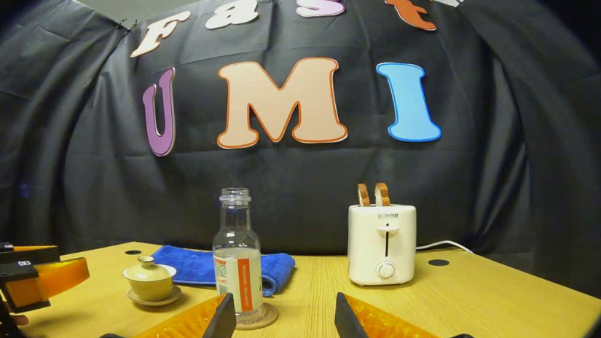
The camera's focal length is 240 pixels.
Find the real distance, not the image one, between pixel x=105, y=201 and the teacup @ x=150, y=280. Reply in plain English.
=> It comes to 796 millimetres.
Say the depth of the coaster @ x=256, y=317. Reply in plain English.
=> 277 millimetres.
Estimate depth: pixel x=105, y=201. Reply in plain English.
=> About 757 millimetres.
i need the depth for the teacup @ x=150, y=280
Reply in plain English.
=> 269 millimetres from the camera.
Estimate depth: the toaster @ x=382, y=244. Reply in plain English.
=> Approximately 398 millimetres.
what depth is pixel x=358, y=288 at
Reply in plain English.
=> It's roughly 410 millimetres from the lens.
